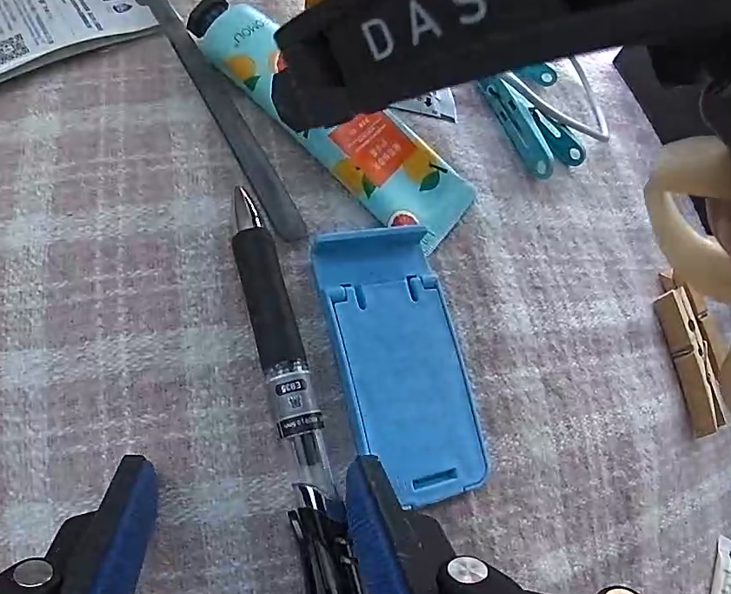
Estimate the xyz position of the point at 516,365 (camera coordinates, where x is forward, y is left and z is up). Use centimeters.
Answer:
(16.4, -4.8, -2.1)

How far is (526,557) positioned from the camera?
14.1 centimetres

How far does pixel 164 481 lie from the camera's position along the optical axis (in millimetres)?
117

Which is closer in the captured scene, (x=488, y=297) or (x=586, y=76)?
(x=488, y=297)

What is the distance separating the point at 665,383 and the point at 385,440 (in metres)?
0.127

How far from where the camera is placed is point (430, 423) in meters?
0.142

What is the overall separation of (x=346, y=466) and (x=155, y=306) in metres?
0.066

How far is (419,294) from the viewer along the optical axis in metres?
0.155

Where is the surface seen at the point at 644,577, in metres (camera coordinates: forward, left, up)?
(0.154, -0.106, -0.095)

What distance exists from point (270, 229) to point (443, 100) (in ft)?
0.305

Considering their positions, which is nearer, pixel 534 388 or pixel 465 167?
pixel 534 388

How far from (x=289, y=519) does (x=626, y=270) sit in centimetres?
16.2

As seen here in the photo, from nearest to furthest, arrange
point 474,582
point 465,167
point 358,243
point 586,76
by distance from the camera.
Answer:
1. point 474,582
2. point 358,243
3. point 465,167
4. point 586,76

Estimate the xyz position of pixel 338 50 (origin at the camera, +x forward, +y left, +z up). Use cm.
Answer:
(7.4, 0.3, 3.7)

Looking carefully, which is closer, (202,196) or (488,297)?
(202,196)

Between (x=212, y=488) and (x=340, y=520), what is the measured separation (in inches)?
1.27

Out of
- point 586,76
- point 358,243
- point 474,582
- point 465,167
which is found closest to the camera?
point 474,582

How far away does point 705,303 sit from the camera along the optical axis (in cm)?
19.9

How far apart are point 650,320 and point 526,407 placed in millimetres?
80

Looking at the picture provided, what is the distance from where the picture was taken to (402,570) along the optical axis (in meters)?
0.079

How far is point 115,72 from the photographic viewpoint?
15.7cm

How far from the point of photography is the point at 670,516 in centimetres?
16.7

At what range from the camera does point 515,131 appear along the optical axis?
202 mm
